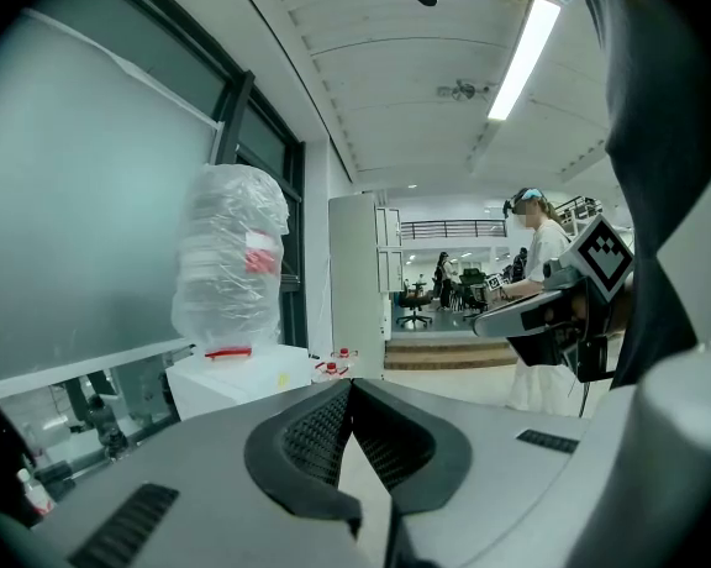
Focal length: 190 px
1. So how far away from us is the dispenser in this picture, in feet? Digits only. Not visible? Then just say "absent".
1.1
